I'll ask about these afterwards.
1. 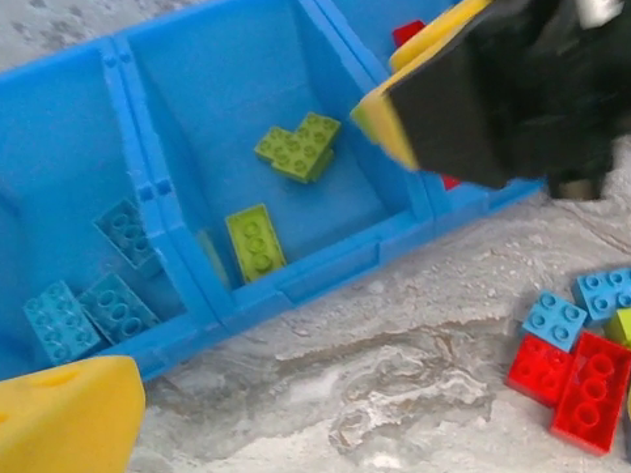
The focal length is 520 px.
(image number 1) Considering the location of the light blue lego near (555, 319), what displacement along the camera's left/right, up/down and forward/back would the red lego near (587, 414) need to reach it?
Left: 6 mm, up: 47 mm, forward: 36 mm.
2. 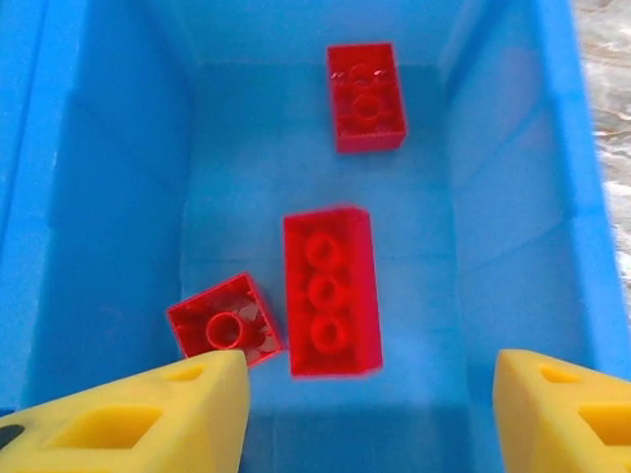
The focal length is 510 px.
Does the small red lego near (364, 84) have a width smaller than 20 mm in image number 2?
No.
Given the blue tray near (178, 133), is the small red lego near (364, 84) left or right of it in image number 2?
Right.
